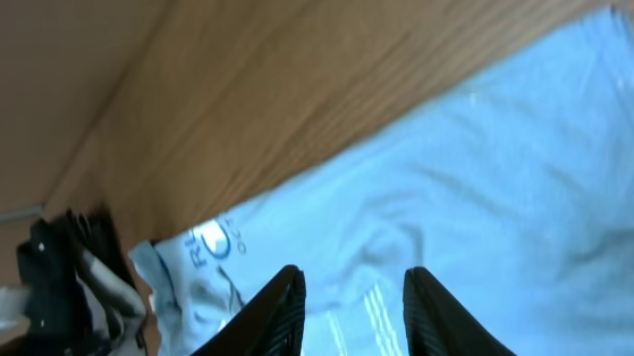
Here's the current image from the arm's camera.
### How far forward along the approach axis does the cloth at (526, 189) sit relative to the gripper's fingertips? A rough figure will do.
around 15 cm

### Could you work out how far sideways the hand has to go to line up with the cloth at (526, 189)? A rough figure will do.
right by 12 cm

